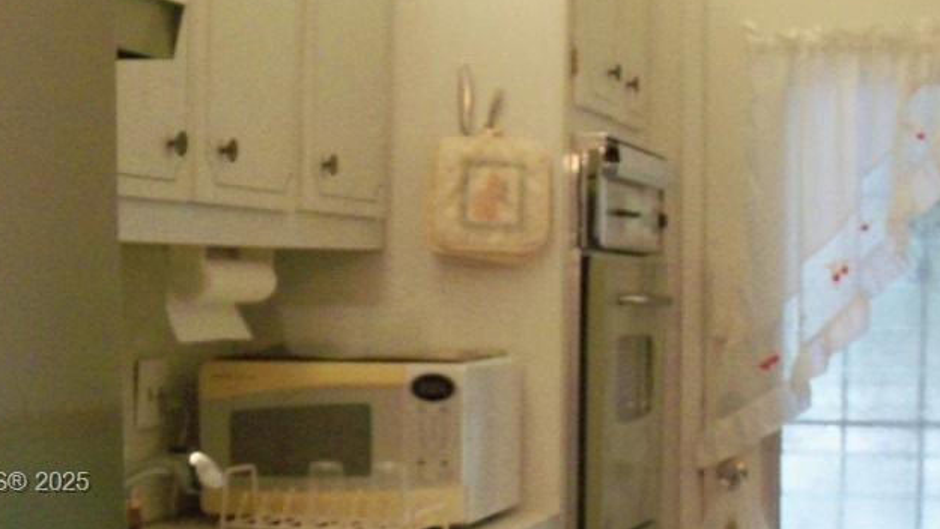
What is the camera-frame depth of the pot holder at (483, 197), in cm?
343.3
